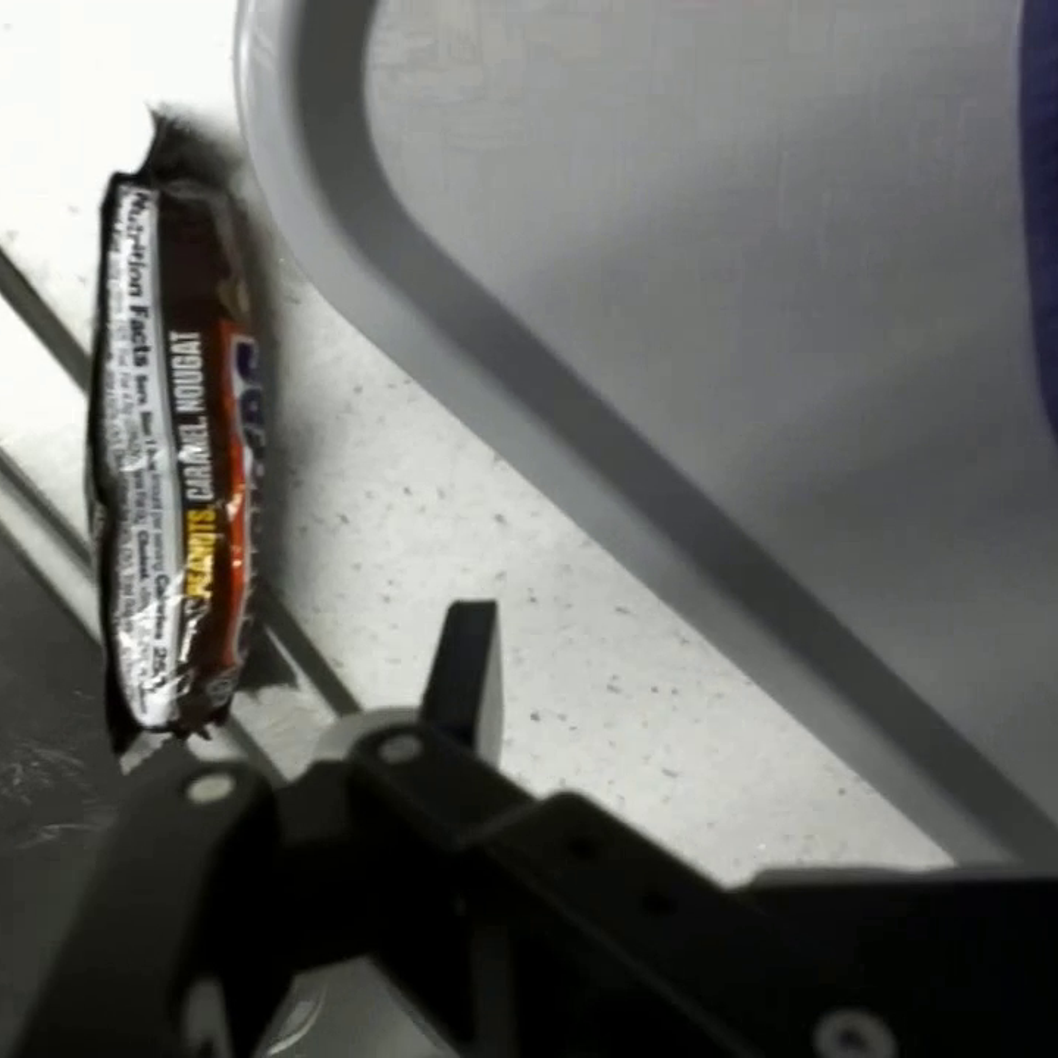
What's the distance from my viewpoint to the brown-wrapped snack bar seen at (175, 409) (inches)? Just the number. 8.4
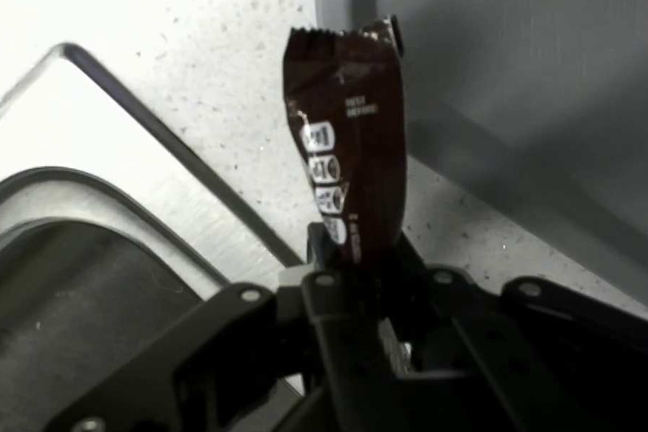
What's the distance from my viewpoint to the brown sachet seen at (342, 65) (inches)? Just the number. 4.7
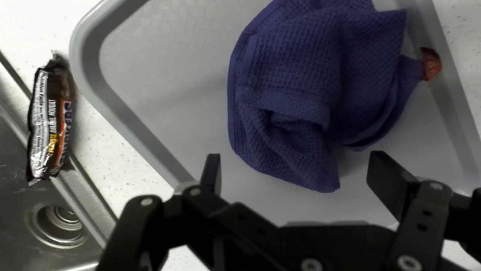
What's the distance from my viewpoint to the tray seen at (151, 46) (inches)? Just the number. 10.3
